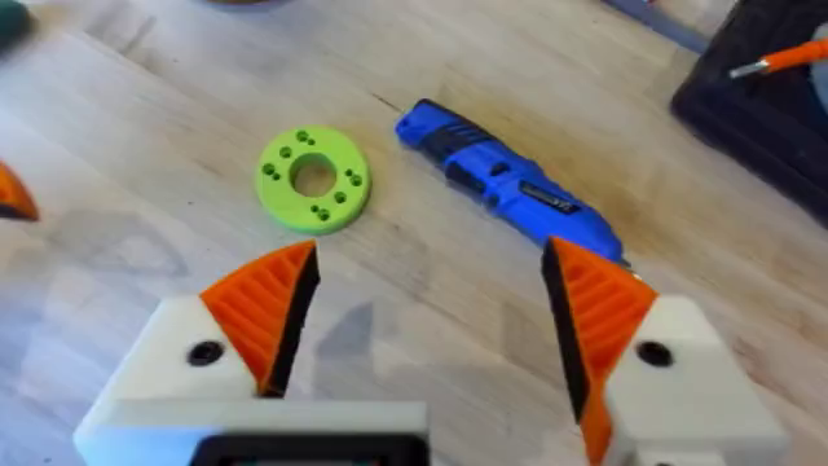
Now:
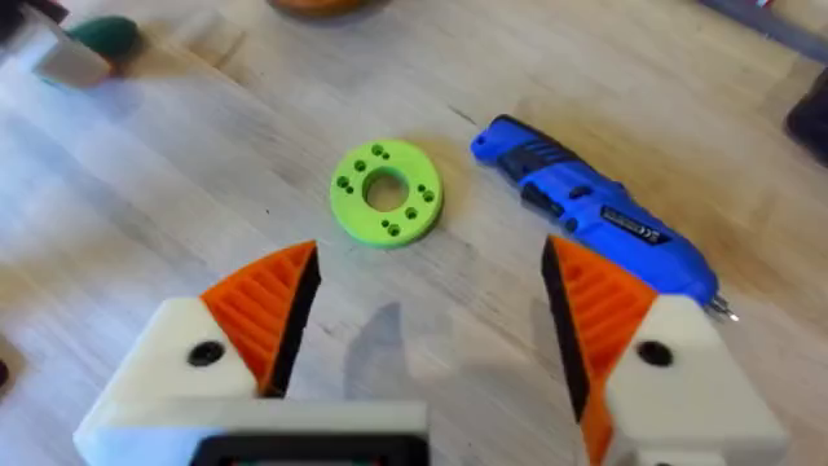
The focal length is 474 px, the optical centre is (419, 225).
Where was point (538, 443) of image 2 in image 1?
[473, 407]
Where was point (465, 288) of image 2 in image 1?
[396, 267]
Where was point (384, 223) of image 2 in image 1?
[314, 208]
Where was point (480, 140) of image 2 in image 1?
[404, 123]
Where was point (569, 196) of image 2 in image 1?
[490, 173]
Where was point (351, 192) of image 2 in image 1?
[277, 179]
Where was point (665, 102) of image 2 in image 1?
[569, 88]
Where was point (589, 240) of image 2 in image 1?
[511, 213]
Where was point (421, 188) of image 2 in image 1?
[348, 172]
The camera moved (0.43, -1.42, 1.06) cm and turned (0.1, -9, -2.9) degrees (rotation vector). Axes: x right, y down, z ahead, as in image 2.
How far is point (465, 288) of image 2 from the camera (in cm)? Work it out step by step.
Same point in image 1: (396, 267)
Lens distortion: small
Corrected for the turn = (396, 267) rotated by (-0.1, 9, 2.9) degrees = (469, 269)
Disparity in y = 269 - 288 = -19 px
Pixels from centre = 269 - 225 = 44 px
Depth = (focal length · move down - pixels from centre · move ahead) / disparity = (474 · (-1.42) - 44 · 1.06) / (-19) = (-673.08 - 46.64) / (-19) = -719.72 / (-19) = 37.9 cm
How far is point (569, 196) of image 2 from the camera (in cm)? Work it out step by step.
Same point in image 1: (490, 173)
Lens distortion: small
Corrected for the turn = (490, 173) rotated by (-0.1, 9, 2.9) degrees = (571, 178)
Disparity in y = 178 - 196 = -18 px
Pixels from centre = 178 - 225 = -47 px
Depth = (focal length · move down - pixels from centre · move ahead) / disparity = (474 · (-1.42) - (-47) · 1.06) / (-18) = (-673.08 - (-49.82)) / (-18) = -623.26 / (-18) = 34.6 cm
